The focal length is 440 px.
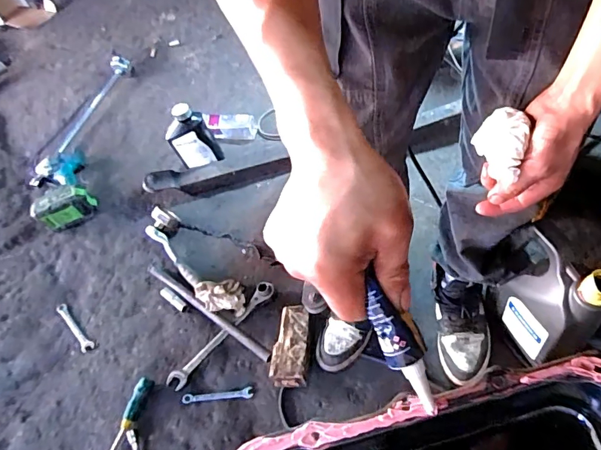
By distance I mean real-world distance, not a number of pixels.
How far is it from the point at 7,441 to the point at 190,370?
367mm

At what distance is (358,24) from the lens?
448 mm

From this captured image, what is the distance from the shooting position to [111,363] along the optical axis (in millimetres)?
1055

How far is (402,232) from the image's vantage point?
0.816 feet

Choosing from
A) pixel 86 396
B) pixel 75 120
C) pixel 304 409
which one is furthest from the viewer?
pixel 75 120

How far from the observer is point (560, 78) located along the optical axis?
0.377 metres

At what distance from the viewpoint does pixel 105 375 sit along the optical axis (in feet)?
3.424

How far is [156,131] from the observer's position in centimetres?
161.0

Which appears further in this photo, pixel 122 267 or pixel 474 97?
pixel 122 267

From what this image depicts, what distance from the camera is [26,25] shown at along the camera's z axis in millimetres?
2241

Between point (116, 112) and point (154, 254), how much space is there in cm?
71.4

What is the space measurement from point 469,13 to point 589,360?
0.352m

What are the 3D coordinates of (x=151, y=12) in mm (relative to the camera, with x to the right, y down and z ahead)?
(-654, -965, 2133)

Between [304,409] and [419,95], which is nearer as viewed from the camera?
[419,95]

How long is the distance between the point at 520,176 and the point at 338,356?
1.984ft

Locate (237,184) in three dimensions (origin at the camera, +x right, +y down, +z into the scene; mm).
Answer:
(-170, -116, 1310)

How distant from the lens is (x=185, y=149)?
1244mm

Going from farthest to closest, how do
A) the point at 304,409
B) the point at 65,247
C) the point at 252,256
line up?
the point at 65,247, the point at 252,256, the point at 304,409

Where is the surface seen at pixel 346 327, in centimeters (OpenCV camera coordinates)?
(10.0, 21.2, 90.9)

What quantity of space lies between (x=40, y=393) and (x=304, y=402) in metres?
0.580

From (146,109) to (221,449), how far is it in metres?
1.220

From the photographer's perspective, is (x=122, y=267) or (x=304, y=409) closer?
(x=304, y=409)

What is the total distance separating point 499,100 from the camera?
1.563 feet
